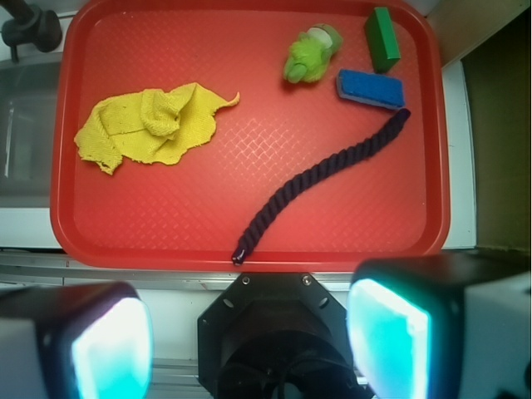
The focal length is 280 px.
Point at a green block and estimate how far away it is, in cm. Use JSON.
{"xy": [382, 38], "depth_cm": 27.0}
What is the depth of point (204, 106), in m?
0.286
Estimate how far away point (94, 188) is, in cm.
28.1
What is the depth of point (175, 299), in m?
0.282
